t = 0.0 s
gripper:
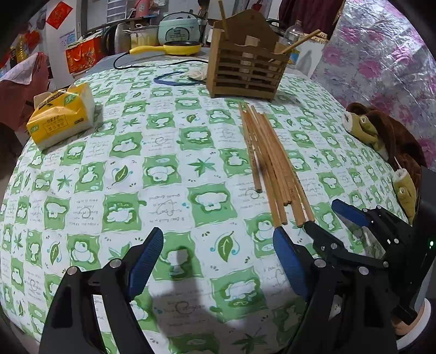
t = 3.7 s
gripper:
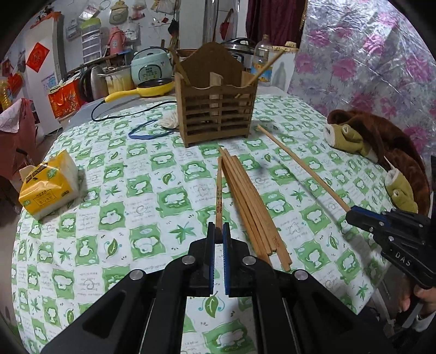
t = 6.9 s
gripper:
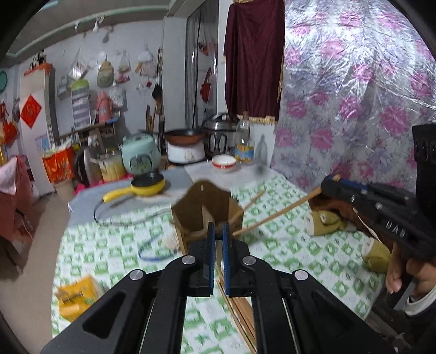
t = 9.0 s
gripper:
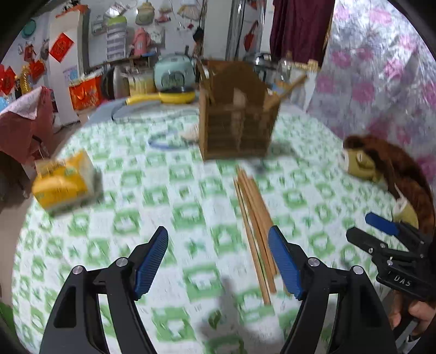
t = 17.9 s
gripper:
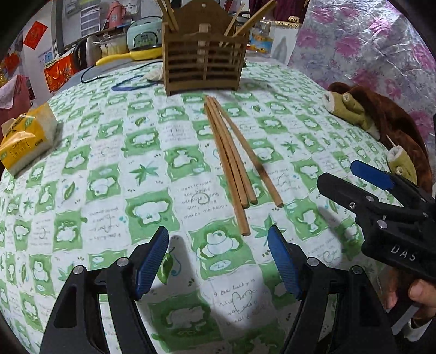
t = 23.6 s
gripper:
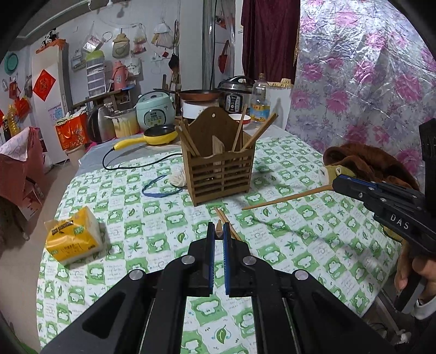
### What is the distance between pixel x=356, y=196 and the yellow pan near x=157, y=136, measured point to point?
The 3D distance between pixel x=356, y=196 and the yellow pan near x=157, y=136 comes to 0.653m.

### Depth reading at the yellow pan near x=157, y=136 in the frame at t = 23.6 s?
Measured from the camera, the yellow pan near x=157, y=136 in the frame at t = 23.6 s is 0.615m away.

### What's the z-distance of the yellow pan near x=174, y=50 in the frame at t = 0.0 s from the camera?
The camera depth at the yellow pan near x=174, y=50 in the frame at t = 0.0 s is 0.449m.

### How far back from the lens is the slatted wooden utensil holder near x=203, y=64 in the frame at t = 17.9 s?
The camera sees the slatted wooden utensil holder near x=203, y=64 in the frame at t = 17.9 s at a depth of 0.232m.

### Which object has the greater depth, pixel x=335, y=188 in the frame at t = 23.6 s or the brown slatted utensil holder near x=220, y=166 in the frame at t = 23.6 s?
Of pixel x=335, y=188 in the frame at t = 23.6 s and the brown slatted utensil holder near x=220, y=166 in the frame at t = 23.6 s, the one with the larger depth is the brown slatted utensil holder near x=220, y=166 in the frame at t = 23.6 s.

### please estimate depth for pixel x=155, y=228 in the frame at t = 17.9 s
The distance between the lens and pixel x=155, y=228 in the frame at t = 17.9 s is 0.130m.

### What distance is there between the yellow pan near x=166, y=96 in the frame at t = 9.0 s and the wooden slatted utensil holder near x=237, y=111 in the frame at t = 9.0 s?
Measured in 3D, the distance from the yellow pan near x=166, y=96 in the frame at t = 9.0 s to the wooden slatted utensil holder near x=237, y=111 in the frame at t = 9.0 s is 0.419m.

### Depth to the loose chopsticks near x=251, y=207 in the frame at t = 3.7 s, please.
The loose chopsticks near x=251, y=207 in the frame at t = 3.7 s is at a depth of 0.227m.

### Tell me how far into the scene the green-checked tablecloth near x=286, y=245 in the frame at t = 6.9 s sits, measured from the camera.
From the lens, the green-checked tablecloth near x=286, y=245 in the frame at t = 6.9 s is about 0.427m away.

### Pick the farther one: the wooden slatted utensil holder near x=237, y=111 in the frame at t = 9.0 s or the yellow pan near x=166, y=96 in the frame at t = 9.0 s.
Of the two, the wooden slatted utensil holder near x=237, y=111 in the frame at t = 9.0 s and the yellow pan near x=166, y=96 in the frame at t = 9.0 s, the farther is the yellow pan.

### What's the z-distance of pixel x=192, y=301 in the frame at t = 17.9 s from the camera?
Pixel x=192, y=301 in the frame at t = 17.9 s has a depth from the camera of 0.100m.

